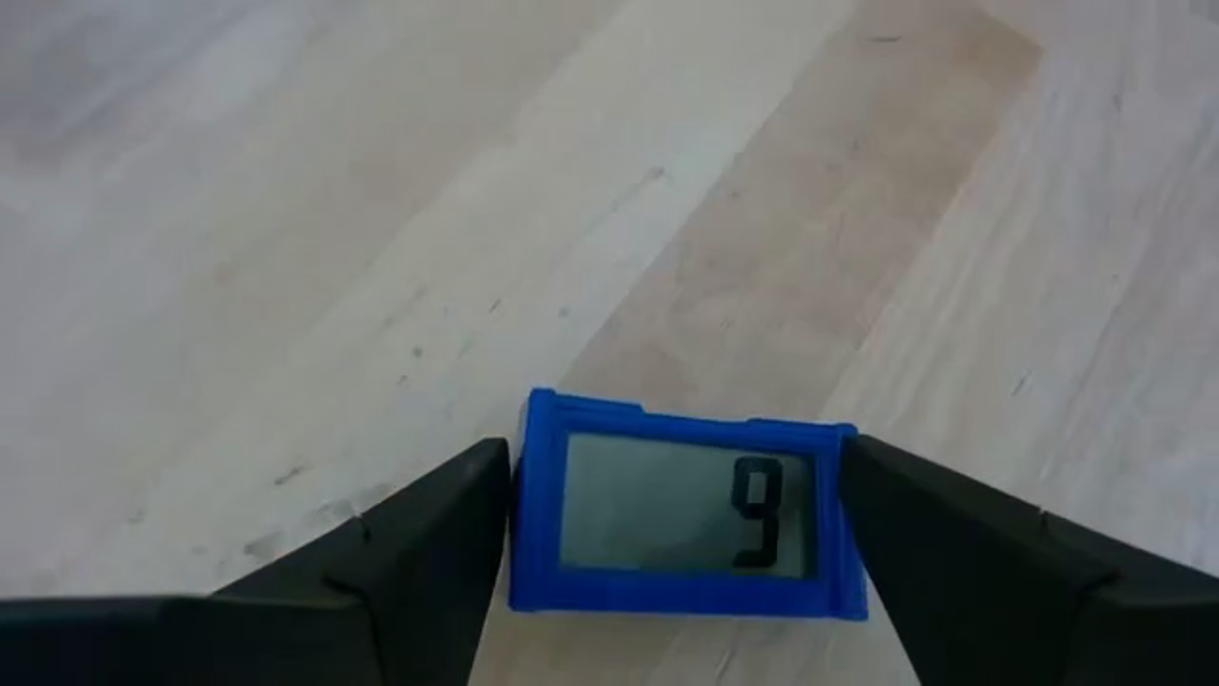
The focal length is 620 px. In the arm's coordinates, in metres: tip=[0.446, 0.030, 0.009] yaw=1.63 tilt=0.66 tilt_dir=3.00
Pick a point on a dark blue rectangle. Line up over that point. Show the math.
Dark blue rectangle: at (680, 515)
Where the gripper would land: (671, 458)
Offset right in the image: about 0.001 m
Offset up in the image: about -0.009 m
Image right, in the arm's axes = (cos(yaw), sin(yaw)) = (cos(1.63), sin(1.63)) = (-0.059, 0.998)
Image up, in the arm's axes = (-sin(yaw), cos(yaw)) = (-0.998, -0.059)
Move = offset right * image right + offset up * image up = 0.001 * (-0.059, 0.998) + (-0.009) * (-0.998, -0.059) = (0.009, 0.002) m
New position = tip + move = (0.446, 0.030) + (0.009, 0.002) = (0.455, 0.032) m
Length of the move = sqrt(0.009^2 + 0.002^2) = 0.009 m
Lined up before the move (within 0.02 m)? 0.009 < 0.02, so yes
